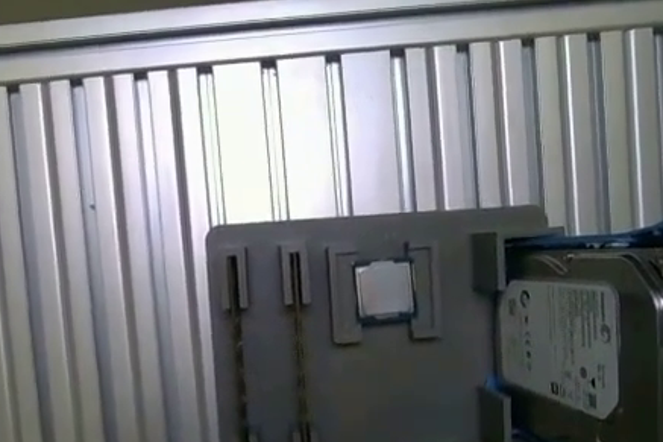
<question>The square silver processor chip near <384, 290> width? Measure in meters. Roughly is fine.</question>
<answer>About 0.03 meters.</answer>
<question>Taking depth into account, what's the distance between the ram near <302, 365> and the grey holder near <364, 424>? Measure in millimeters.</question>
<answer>My estimate is 53 millimeters.</answer>
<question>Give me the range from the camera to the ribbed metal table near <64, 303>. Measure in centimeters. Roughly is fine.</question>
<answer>Around 37 centimeters.</answer>
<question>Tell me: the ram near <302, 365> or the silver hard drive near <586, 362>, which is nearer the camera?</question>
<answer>The silver hard drive is nearer the lens.</answer>
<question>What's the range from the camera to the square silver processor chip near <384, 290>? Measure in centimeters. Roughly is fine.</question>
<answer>It's roughly 35 centimeters from the lens.</answer>
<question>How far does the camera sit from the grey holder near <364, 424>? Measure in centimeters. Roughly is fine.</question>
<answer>Close to 37 centimeters.</answer>
